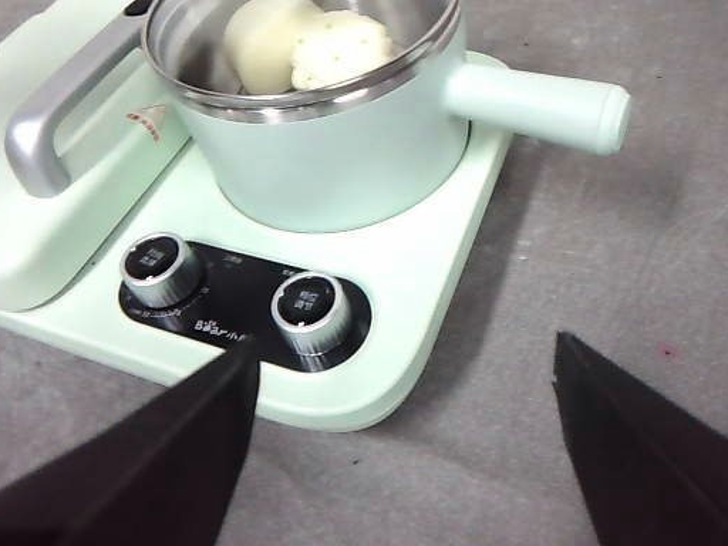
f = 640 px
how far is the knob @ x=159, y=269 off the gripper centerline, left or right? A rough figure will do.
0.12 m to the left
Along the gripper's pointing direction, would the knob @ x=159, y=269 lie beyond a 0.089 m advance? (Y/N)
Y
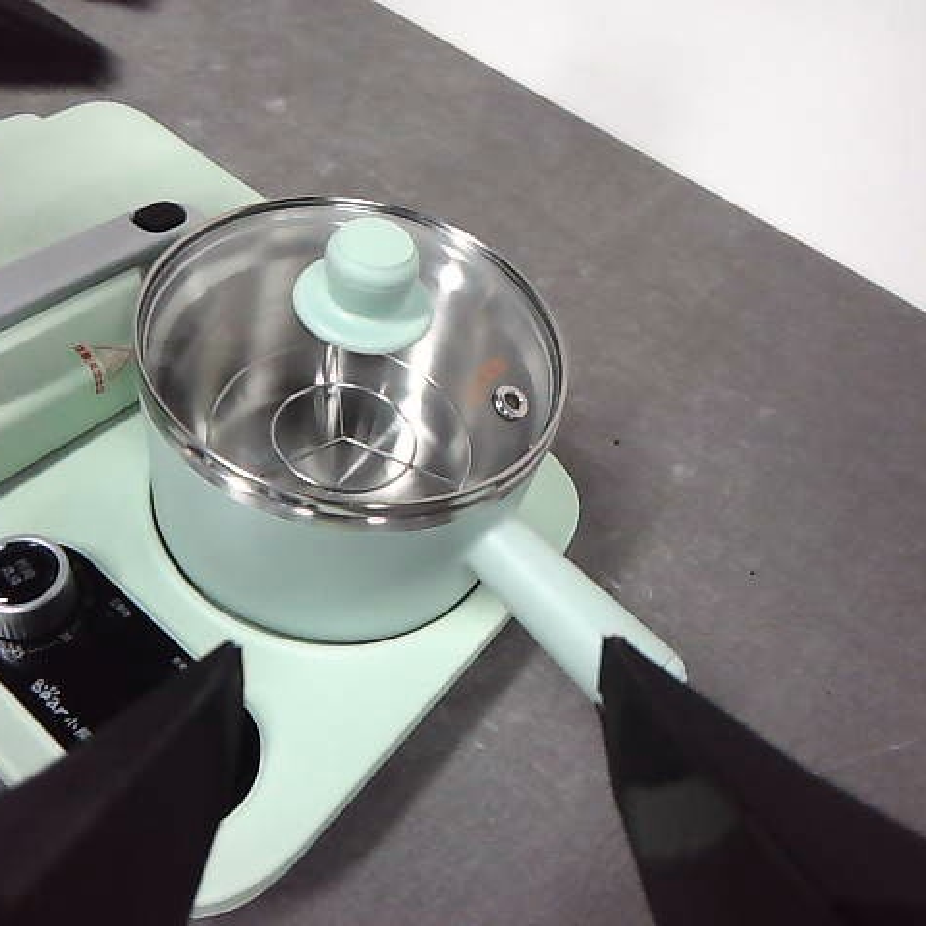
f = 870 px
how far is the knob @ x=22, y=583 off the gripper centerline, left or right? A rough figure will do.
0.14 m to the left
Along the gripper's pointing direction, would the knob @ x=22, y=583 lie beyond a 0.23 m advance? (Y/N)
N
